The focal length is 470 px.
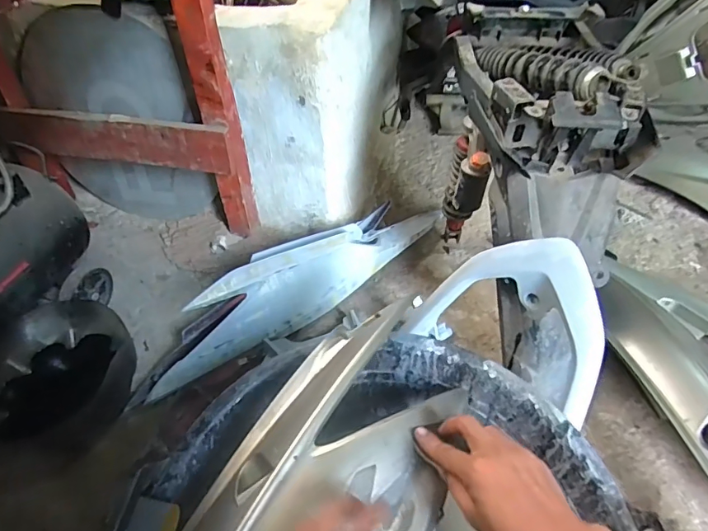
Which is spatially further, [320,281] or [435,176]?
[435,176]

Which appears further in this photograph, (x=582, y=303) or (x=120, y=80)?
(x=120, y=80)

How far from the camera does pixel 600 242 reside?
701 millimetres

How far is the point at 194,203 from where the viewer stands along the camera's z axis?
3.436 feet

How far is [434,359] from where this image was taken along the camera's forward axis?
22.55 inches

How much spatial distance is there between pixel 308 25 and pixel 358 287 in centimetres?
46.7

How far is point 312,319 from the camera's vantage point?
886 mm

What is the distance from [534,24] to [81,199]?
1053 millimetres

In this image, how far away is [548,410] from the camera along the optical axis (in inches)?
20.14

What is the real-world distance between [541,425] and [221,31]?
74.2 cm

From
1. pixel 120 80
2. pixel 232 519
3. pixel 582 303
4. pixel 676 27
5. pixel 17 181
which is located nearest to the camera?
pixel 232 519

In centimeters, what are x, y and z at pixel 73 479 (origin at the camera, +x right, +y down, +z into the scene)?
(-42.6, 32.5, 69.3)

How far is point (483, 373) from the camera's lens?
0.551m

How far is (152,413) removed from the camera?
772mm

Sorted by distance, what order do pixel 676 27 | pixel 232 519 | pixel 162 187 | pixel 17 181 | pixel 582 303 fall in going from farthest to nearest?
pixel 676 27, pixel 162 187, pixel 17 181, pixel 582 303, pixel 232 519

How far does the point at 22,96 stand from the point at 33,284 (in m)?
0.429

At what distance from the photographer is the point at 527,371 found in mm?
756

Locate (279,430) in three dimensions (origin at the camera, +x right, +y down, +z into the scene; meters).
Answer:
(-0.075, 0.166, 0.469)

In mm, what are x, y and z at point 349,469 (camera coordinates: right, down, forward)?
(-5, 187, 433)

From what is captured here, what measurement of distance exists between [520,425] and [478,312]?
1.341 ft

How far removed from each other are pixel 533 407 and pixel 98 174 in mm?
1005

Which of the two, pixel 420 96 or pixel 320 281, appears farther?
pixel 420 96

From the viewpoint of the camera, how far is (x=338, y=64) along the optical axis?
80.0 centimetres
